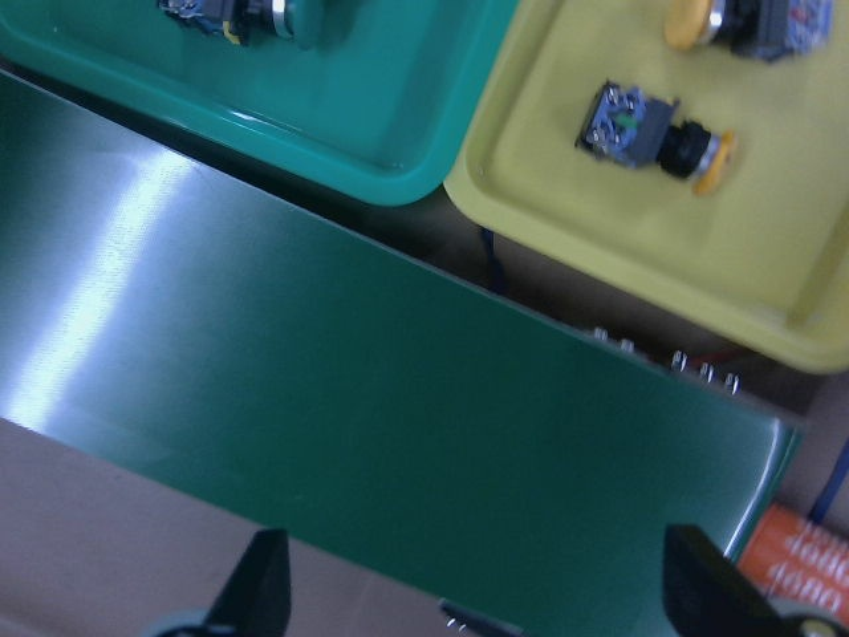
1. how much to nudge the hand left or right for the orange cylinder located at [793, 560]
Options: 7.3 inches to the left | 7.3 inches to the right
7.3 inches to the right
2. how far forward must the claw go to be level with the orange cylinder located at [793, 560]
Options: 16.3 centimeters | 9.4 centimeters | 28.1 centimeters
16.3 centimeters
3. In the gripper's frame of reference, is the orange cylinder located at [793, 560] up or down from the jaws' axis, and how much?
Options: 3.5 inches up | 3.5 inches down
3.5 inches down
